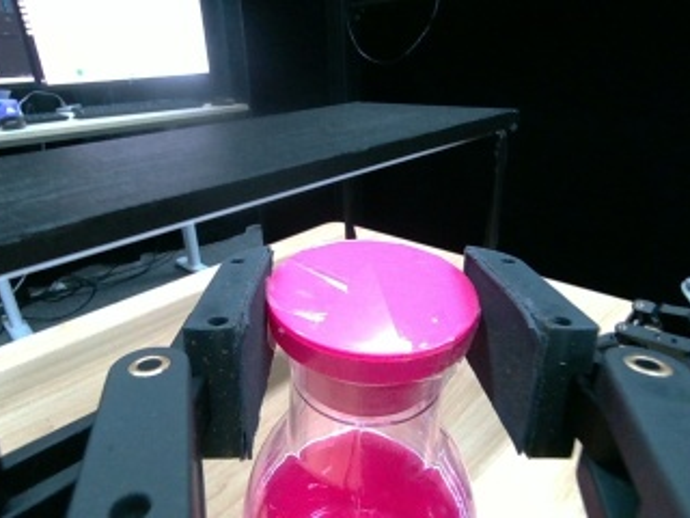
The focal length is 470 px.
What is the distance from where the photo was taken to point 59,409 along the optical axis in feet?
1.297

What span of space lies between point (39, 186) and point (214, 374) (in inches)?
8.63

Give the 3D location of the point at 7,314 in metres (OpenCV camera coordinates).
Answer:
(-1.168, 0.190, 1.552)

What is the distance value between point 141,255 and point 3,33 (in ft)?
3.786

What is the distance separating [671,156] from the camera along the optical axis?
42.81 inches

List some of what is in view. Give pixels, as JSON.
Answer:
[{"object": "clear bottle", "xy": [361, 462]}]

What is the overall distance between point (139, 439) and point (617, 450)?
6.2 cm

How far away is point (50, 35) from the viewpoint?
60.52 inches

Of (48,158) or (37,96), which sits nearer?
(48,158)

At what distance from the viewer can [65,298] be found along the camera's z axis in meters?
1.963

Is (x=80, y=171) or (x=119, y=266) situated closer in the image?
(x=80, y=171)

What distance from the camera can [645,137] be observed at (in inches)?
43.64

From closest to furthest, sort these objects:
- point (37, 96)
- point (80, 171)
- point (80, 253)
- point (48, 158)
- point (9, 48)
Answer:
point (80, 253) → point (80, 171) → point (48, 158) → point (9, 48) → point (37, 96)

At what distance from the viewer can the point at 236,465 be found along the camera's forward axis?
340 mm

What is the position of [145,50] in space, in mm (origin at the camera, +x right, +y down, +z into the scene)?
(-752, -785, 1720)

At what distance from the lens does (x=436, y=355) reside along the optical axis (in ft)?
0.239

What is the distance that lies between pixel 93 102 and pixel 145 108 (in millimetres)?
306

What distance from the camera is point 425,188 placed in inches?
59.69
